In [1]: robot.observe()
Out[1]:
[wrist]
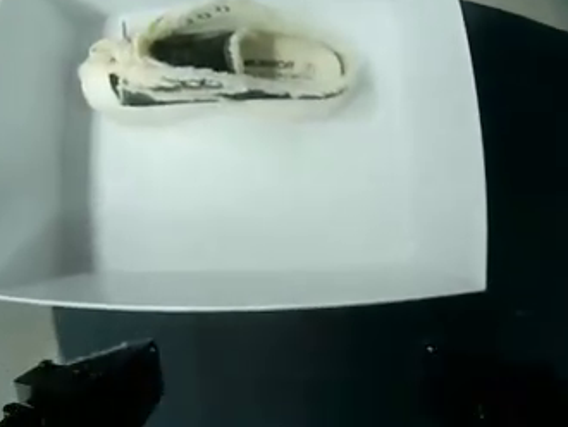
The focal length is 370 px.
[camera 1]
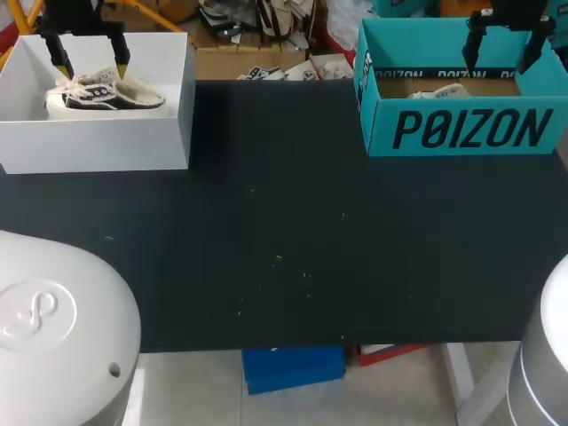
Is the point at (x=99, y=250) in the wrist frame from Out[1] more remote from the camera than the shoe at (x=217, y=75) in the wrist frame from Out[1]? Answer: yes
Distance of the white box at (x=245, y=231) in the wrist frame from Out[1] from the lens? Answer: Roughly 343 mm.
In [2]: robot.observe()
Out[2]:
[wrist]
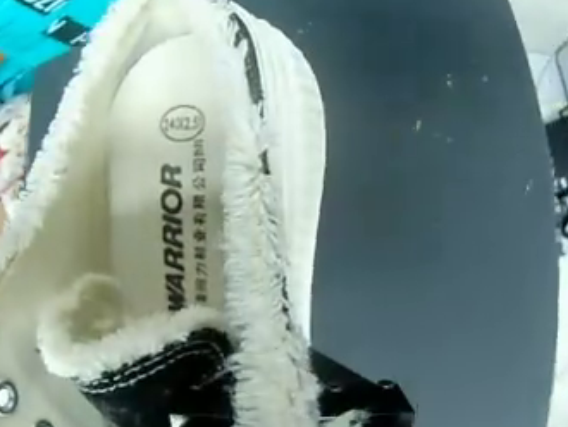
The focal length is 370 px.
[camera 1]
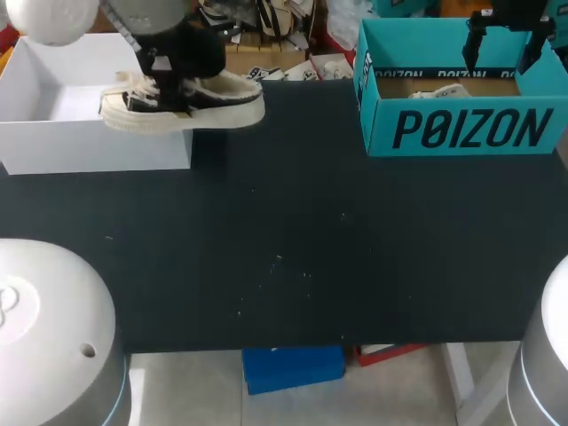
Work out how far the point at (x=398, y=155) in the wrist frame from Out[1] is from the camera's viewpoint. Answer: 342 mm or so.
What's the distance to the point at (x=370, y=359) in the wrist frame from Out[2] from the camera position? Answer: Approximately 343 mm.
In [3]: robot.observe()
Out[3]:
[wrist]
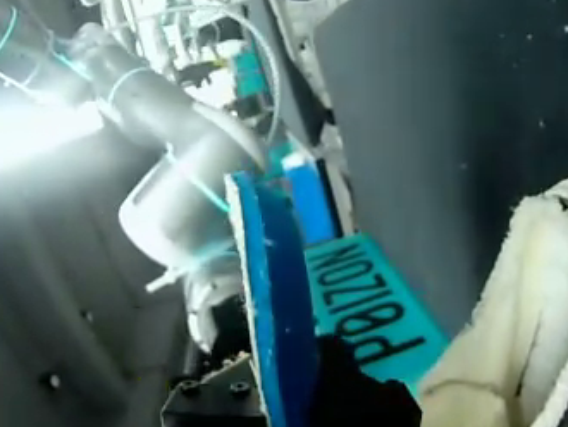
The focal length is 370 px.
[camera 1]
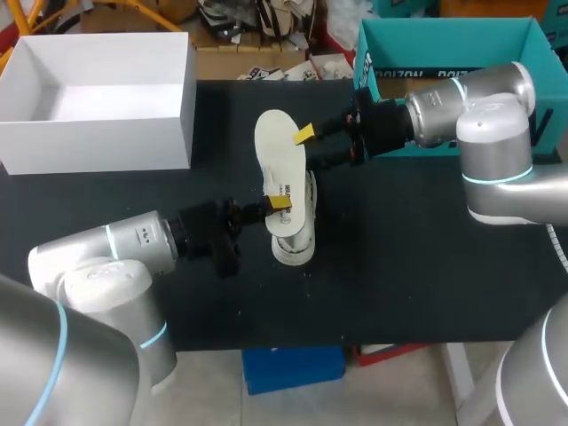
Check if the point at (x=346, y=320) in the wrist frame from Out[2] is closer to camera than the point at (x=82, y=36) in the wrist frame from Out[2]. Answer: yes
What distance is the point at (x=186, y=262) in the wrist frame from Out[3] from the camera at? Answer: Looks like 387 mm.
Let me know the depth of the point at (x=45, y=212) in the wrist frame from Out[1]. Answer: Close to 312 mm.
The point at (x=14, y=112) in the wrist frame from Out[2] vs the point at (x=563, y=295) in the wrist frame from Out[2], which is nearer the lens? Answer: It's the point at (x=563, y=295) in the wrist frame from Out[2].
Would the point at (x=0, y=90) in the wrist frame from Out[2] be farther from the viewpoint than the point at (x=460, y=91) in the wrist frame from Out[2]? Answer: yes
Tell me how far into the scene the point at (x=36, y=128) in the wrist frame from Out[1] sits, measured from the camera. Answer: It's 290 mm away.
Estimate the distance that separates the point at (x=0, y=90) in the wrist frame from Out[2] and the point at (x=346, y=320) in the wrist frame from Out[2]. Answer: About 1743 mm apart.
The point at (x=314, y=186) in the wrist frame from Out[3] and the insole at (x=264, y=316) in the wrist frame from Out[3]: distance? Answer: Around 1422 mm.
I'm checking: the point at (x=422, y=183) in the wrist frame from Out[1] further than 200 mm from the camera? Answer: yes
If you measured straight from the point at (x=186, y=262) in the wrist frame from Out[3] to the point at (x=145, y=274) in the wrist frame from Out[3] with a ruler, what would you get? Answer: ~4453 mm
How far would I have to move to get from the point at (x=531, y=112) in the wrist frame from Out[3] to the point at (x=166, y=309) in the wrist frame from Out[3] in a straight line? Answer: It comes to 4604 mm.
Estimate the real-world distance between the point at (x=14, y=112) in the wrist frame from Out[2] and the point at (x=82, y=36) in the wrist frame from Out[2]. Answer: I'd say 1242 mm.
